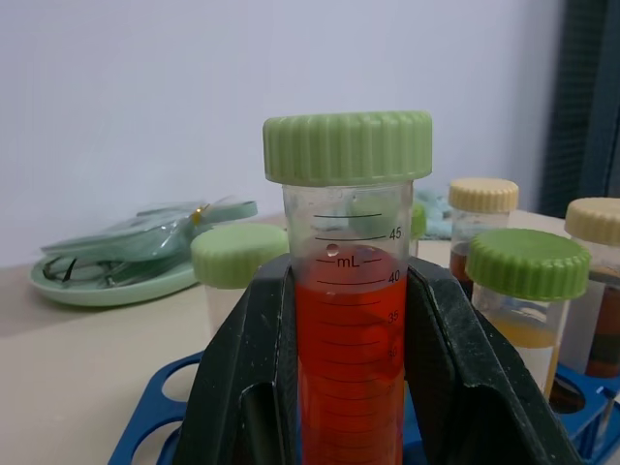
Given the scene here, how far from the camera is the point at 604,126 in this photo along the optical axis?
0.87 meters

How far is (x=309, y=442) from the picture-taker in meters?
0.10

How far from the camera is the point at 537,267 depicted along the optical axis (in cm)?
11.0

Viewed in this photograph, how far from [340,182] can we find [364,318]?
0.098 feet

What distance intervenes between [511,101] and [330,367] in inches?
41.36

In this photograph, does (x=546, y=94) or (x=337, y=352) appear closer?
(x=337, y=352)

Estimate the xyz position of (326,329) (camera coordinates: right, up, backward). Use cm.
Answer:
(0.4, -2.1, -8.4)

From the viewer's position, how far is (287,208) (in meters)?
0.09

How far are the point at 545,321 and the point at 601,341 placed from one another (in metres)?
0.07

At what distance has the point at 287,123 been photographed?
2.84 inches

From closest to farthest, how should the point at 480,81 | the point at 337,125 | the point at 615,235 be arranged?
1. the point at 337,125
2. the point at 615,235
3. the point at 480,81

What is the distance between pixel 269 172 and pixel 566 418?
149 millimetres

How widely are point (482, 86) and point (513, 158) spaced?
0.25 meters

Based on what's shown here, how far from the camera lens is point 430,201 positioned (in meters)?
0.54

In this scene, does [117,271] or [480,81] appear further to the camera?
[480,81]

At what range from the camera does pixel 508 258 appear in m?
0.11

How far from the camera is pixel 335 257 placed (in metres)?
0.08

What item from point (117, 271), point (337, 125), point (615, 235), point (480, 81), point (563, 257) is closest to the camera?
point (337, 125)

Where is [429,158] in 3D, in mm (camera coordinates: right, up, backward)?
(24, 15, -76)

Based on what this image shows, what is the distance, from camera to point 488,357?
0.06 meters

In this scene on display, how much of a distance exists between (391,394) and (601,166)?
3.467 feet

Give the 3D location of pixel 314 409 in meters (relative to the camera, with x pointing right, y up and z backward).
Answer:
(0.001, -0.044, -0.094)

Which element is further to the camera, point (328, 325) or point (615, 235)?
point (615, 235)
